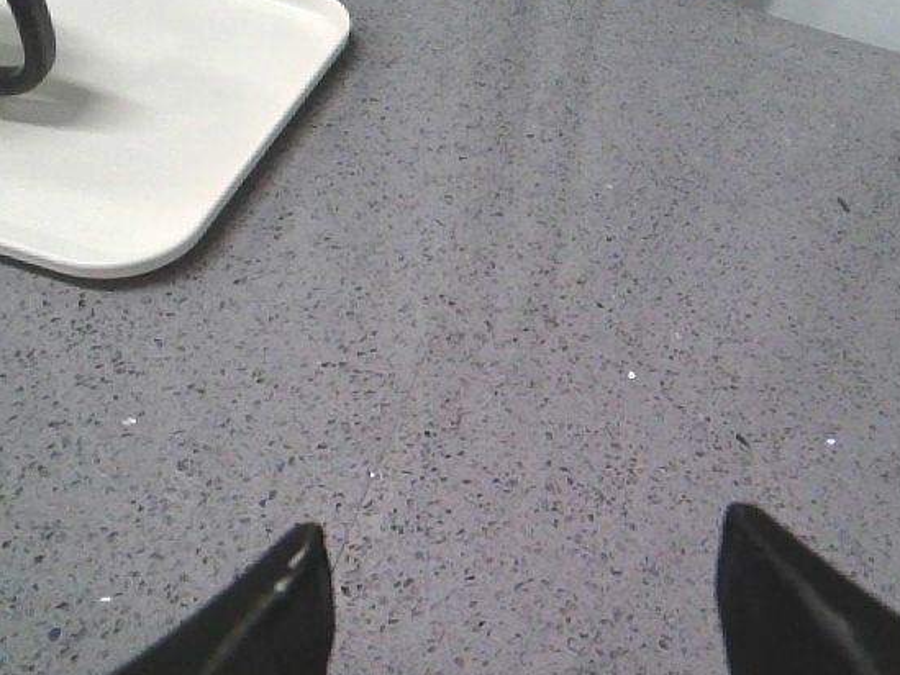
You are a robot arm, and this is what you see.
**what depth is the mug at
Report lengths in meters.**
That's 0.317 m.

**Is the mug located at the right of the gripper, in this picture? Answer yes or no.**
no

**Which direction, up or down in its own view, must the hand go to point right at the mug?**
Up in the wrist-cam view.

